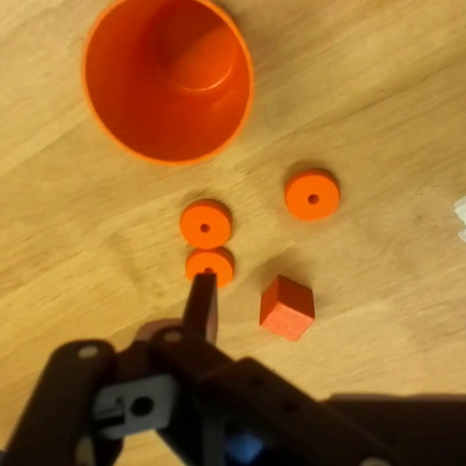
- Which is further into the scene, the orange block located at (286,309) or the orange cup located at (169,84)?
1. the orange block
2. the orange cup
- 1
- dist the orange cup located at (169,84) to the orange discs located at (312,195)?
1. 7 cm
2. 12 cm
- 2
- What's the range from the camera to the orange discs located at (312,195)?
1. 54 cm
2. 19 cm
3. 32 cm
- 3
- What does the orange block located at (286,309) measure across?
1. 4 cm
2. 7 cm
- 1
